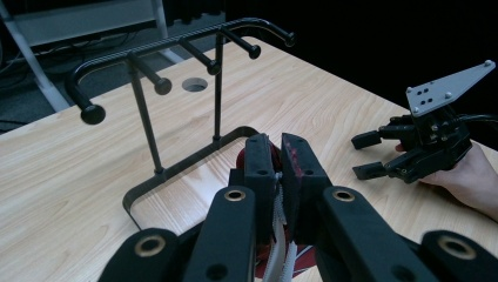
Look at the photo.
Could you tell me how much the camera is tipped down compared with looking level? 46°
